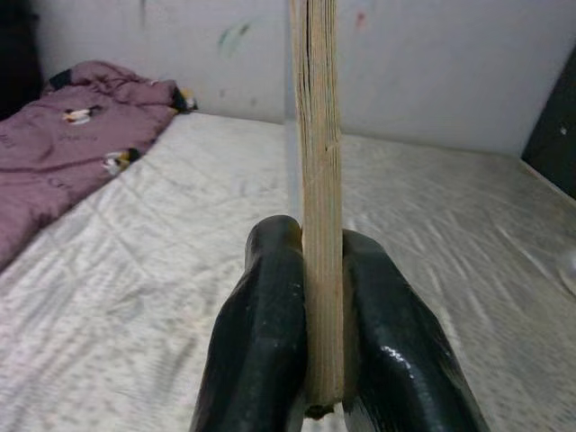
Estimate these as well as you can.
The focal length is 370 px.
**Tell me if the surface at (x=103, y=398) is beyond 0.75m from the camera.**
No

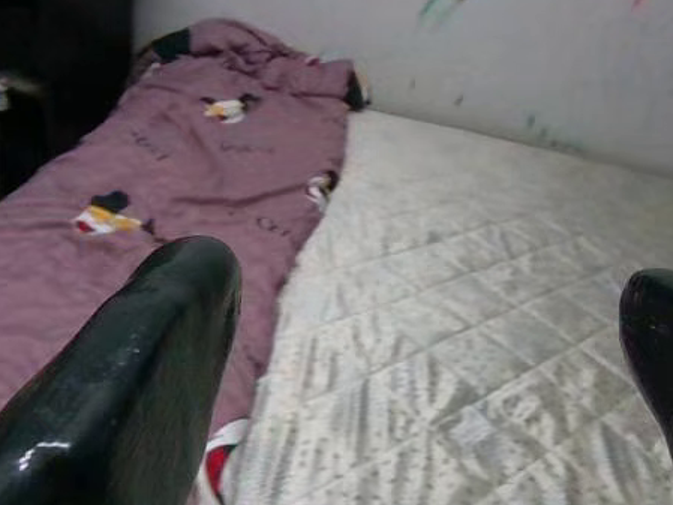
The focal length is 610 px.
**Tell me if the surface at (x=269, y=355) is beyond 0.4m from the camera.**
Yes

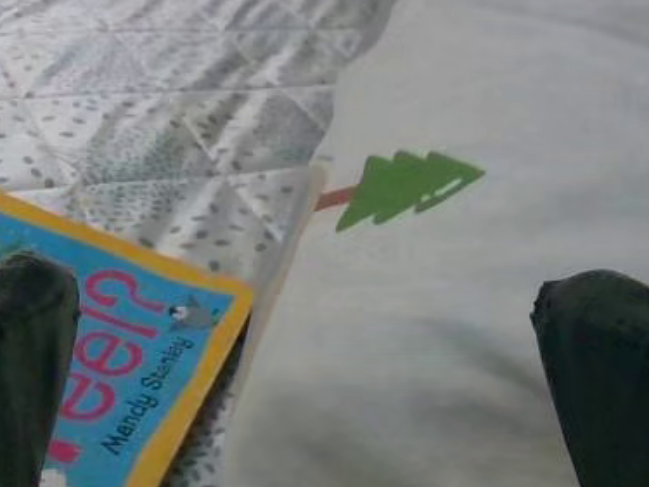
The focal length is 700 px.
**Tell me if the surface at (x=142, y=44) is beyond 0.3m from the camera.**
Yes

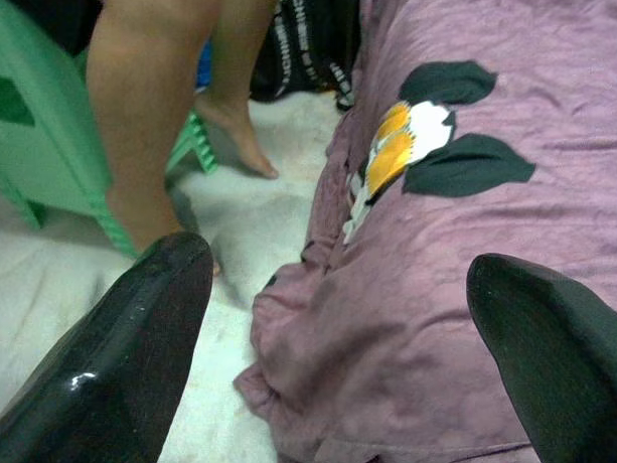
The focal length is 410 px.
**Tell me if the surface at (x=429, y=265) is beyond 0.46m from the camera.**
No

